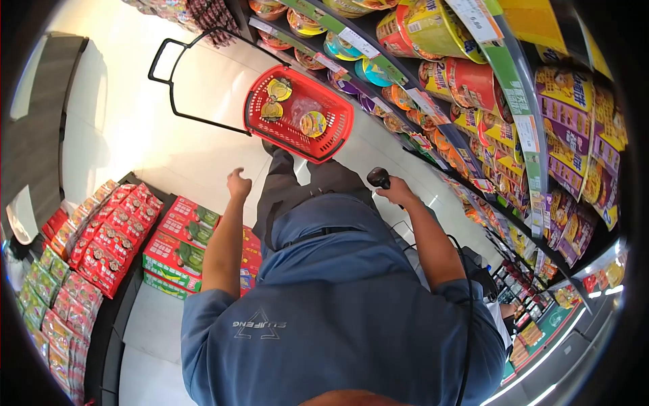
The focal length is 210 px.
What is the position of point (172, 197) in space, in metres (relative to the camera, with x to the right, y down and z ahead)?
(-0.903, 0.003, 1.066)

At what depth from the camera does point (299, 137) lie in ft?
3.453

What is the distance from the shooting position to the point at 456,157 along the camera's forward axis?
728 millimetres

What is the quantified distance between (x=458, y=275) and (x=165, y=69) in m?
0.957

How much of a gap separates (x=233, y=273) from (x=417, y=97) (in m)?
0.592

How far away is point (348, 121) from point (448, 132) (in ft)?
1.542

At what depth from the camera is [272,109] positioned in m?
0.936

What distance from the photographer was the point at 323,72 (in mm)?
891

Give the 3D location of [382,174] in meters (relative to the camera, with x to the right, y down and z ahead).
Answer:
(0.193, -0.068, 0.590)

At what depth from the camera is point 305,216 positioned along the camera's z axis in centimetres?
42.0

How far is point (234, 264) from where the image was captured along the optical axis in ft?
1.301

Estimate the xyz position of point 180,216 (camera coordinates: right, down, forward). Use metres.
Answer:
(-0.784, 0.113, 1.008)

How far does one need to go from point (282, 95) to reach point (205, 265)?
73.6cm

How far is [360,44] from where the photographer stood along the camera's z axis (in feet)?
1.152

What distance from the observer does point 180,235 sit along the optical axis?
0.914 m

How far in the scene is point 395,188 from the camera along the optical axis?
0.551m
